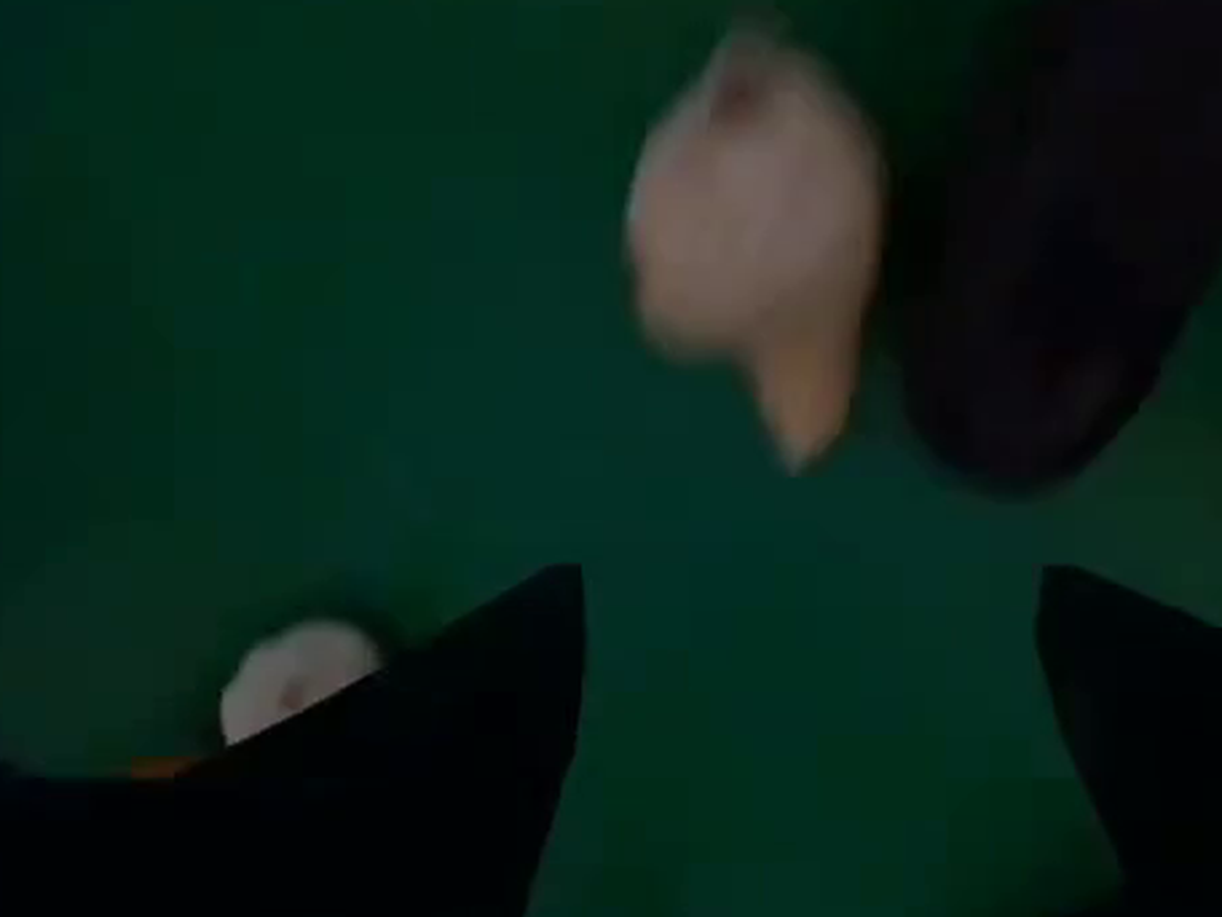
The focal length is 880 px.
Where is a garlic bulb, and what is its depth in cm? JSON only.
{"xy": [746, 218], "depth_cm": 11.1}
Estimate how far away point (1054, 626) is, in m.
0.102
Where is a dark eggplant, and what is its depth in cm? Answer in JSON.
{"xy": [1094, 231], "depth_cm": 10.7}
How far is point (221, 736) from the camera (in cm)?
23.7
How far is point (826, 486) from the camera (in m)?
0.170
